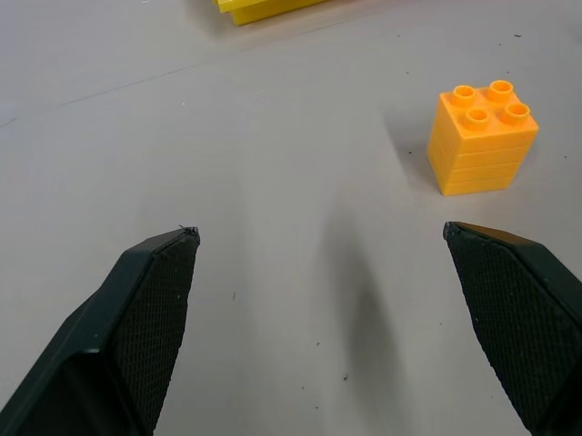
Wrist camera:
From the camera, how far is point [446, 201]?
Point [446, 201] sits about 154 millimetres away.
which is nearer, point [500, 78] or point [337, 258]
It looks like point [337, 258] is nearer.
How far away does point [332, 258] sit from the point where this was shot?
Roughly 144 millimetres from the viewpoint.
